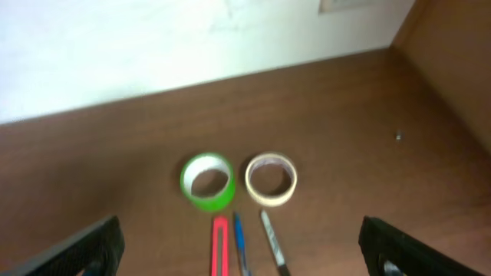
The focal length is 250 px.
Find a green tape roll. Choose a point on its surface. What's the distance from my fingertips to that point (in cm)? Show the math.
Where the fingertips would meet: pixel (242, 228), depth ~ 9.5 cm
Green tape roll: pixel (209, 161), depth ~ 45.3 cm
Forward = object depth - fingertip depth = 45.3 - 9.5 = 35.8 cm
Right of the fingertips ~ -6.2 cm
Down from the fingertips ~ 0.9 cm
Straight-line distance = sqrt(forward**2 + right**2 + down**2) = sqrt(35.8**2 + (-6.2)**2 + 0.9**2) = 36.3 cm
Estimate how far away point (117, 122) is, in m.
0.556
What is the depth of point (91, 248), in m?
0.075
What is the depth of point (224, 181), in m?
0.465
